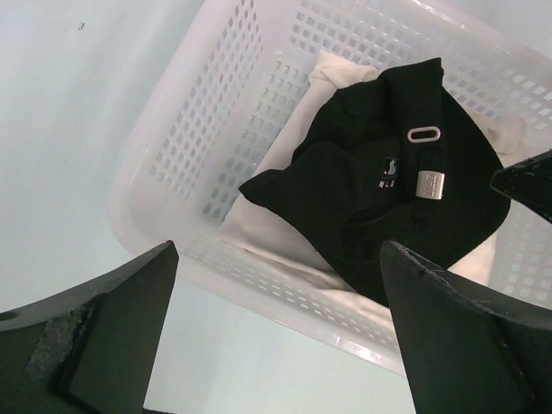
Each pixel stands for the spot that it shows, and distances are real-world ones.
dist point (201, 167) to point (506, 39)?

Measured in 3D, the distance from point (201, 167) to point (506, 39) is 11 inches.

dist point (271, 357) to point (319, 78)?

Measured in 3D, the distance from point (271, 357) to point (319, 78) is 10 inches.

dist point (12, 408) to point (436, 276)?

Measured in 3D, the distance from point (12, 408) to point (436, 276) is 4 inches.

distance camera point (319, 78)

In this image, the depth of point (319, 78) is roughly 13 inches.

Would you say point (201, 167) lies more than 5.4 inches from where the camera is? Reply YES or NO.

YES.

If you measured from the camera, would point (436, 276) or point (26, 268) be closer?

Depth-wise, of point (436, 276) and point (26, 268), the nearer is point (436, 276).

For this image, determine the depth of point (271, 357).

Judging by eye, point (271, 357) is 13 inches from the camera.

Is point (506, 39) nearer than 7 inches to the camera or not? Reply YES or NO.

NO.

